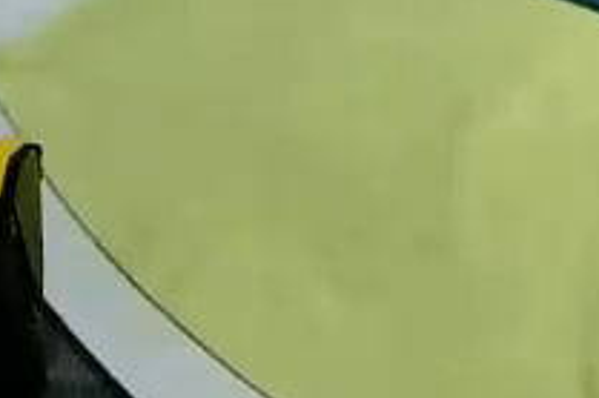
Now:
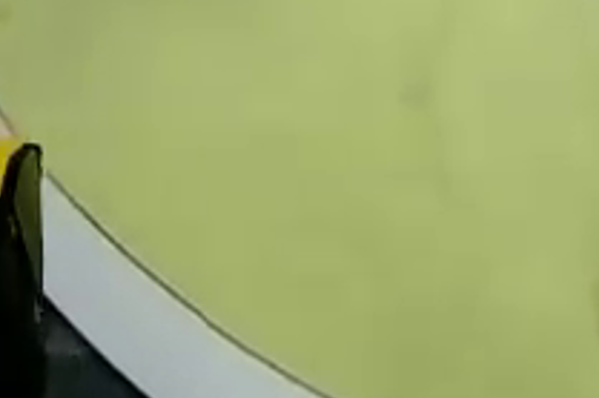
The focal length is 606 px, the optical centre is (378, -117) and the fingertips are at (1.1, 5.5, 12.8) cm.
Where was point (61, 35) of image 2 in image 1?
[99, 91]
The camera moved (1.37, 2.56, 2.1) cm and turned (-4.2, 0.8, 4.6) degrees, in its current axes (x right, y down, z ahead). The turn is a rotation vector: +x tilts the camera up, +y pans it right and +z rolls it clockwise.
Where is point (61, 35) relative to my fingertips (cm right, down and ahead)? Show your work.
Match in image 1: (99, 91)
Lens distortion: too large to triangulate
Depth by eye ≈ 26.0 cm
Right of the camera ≈ -15.4 cm
Down from the camera ≈ 7.5 cm
From the fingertips = (right, down, depth) − fingertips = (-15.4, 7.5, 26.0) − (1.1, 5.5, 12.8) = (-16.5, 2.0, 13.2) cm
Between the fingers? no
